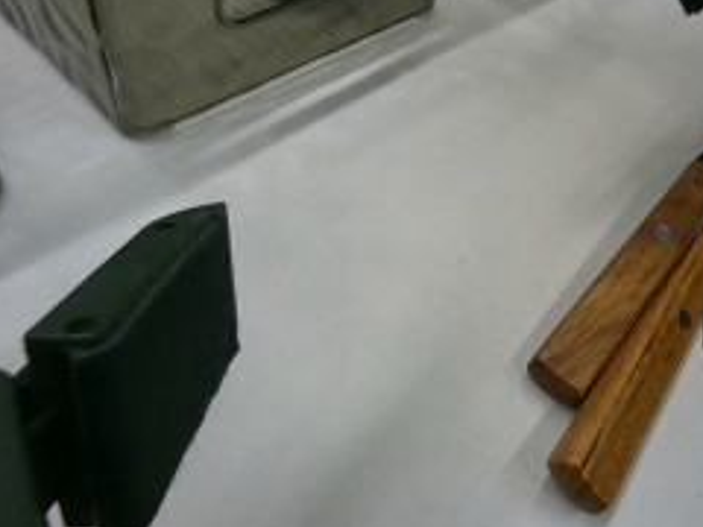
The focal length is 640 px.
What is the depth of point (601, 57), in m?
0.285
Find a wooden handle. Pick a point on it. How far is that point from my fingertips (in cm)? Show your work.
Where the fingertips would meet: pixel (475, 236), depth ≈ 11.4 cm
Wooden handle: pixel (593, 461), depth ≈ 14.1 cm
Ahead = object depth - fingertip depth = 14.1 - 11.4 = 2.7 cm
Right of the fingertips ≈ 2.8 cm
Down from the fingertips ≈ 5.2 cm
Total distance = sqrt(ahead^2 + right^2 + down^2) = sqrt(2.7^2 + 2.8^2 + 5.2^2) = 6.5 cm
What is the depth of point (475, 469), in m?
0.151
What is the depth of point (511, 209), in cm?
21.2
